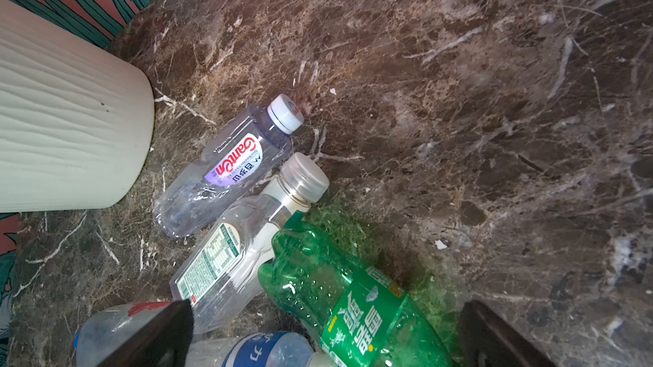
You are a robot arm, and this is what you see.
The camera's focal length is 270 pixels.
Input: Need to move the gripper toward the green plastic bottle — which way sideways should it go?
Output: Right.
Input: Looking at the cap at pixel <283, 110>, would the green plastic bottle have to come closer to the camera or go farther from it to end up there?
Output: Farther.
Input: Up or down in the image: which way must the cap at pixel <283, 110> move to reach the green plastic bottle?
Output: Down.
